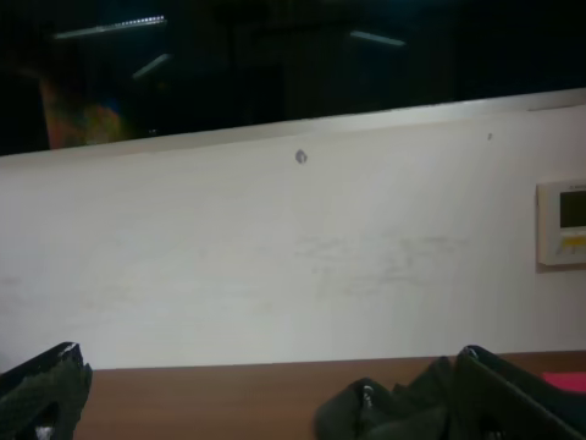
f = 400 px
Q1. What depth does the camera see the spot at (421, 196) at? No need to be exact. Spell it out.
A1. Sixty-one centimetres

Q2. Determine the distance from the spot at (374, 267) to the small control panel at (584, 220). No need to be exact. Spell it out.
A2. Thirty-one centimetres

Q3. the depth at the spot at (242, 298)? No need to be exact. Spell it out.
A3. Sixty-five centimetres

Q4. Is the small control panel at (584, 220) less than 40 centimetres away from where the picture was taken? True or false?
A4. False

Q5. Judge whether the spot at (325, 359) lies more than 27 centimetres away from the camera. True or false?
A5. True

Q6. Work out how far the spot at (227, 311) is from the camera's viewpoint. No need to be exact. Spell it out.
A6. Sixty-five centimetres

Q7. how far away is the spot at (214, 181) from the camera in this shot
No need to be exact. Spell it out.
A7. Sixty-two centimetres

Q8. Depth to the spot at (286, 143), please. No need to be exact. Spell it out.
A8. Sixty-one centimetres

